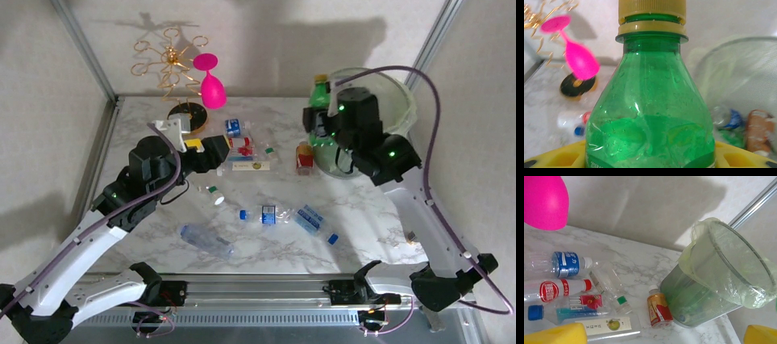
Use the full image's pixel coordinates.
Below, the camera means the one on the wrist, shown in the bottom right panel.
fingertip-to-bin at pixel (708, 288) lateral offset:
right 0.107 metres
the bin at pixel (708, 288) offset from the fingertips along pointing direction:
0.302 metres
